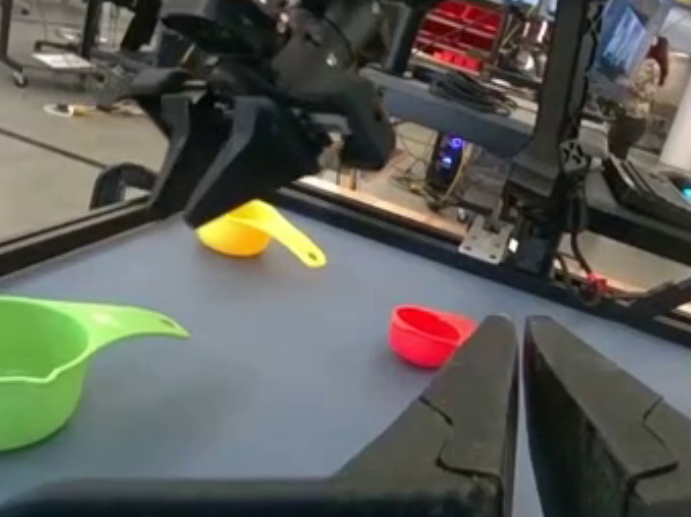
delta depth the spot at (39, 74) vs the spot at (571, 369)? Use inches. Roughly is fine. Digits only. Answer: 186
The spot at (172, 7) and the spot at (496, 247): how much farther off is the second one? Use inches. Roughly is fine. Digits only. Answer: 16
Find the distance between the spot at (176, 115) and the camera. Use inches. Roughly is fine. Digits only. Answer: 17
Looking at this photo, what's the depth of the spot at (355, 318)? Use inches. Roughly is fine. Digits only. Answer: 23
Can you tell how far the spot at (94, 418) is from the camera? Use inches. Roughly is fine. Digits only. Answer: 16
